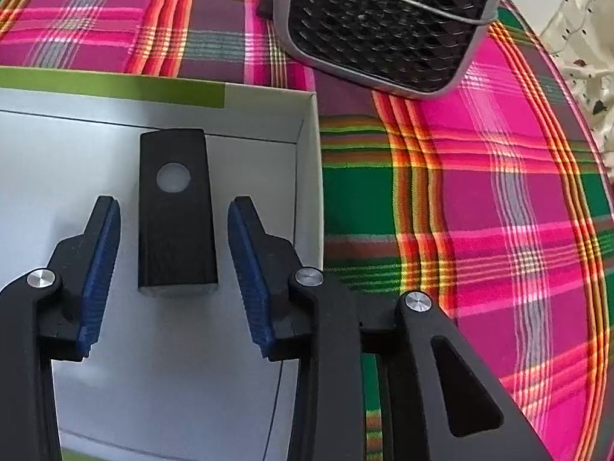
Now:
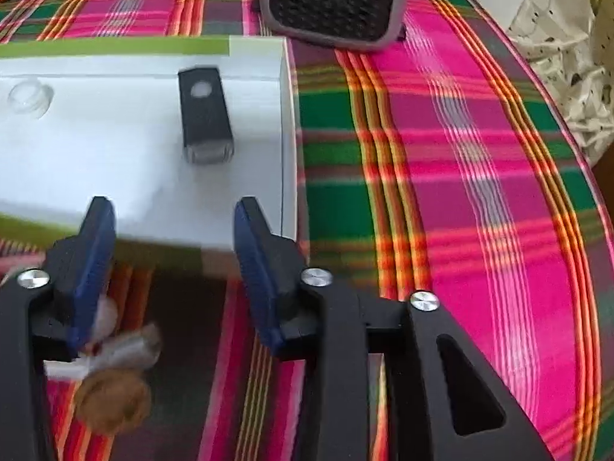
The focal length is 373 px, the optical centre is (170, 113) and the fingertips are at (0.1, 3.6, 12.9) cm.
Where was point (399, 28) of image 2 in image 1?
[463, 70]
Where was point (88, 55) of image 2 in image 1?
[18, 89]
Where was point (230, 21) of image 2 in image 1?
[227, 31]
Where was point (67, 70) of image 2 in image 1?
out of view
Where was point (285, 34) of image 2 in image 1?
[307, 65]
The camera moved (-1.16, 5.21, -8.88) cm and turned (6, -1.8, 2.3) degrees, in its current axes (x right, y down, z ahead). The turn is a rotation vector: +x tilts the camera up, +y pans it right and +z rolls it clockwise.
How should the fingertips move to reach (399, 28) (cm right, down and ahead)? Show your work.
Match in image 1: (463, 70)
Lens distortion: too large to triangulate
Depth ≈ 23.7 cm
Right of the camera ≈ 17.2 cm
Down from the camera ≈ -6.4 cm
Offset = (right, down, depth) - fingertips = (17.2, -6.4, 23.7) - (0.1, 3.6, 12.9) = (17.1, -10.0, 10.8) cm
Would the fingertips close on that exact spot? no
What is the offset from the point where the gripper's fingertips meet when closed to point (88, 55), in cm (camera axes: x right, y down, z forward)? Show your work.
Match in image 1: (18, 89)
Lens distortion: small
Corrected for the turn = (18, 89) rotated by (-6, 1.8, -2.3) degrees = (32, 134)
Disparity in y = 134 - 55 = 79 px
Pixels from centre = 134 - 113 = 21 px
Depth = (focal length × move down - pixels from centre × move ahead) / disparity = (373 × 5.21 - 21 × (-8.88)) / 79 = (1943.33 - (-186.48)) / 79 = 2129.81 / 79 = 27.0 cm
Right of the camera ≈ -6.1 cm
Down from the camera ≈ -4.3 cm
Offset = (right, down, depth) - fingertips = (-6.1, -4.3, 27.0) - (0.1, 3.6, 12.9) = (-6.2, -7.9, 14.1) cm
Would the fingertips close on that exact spot? no
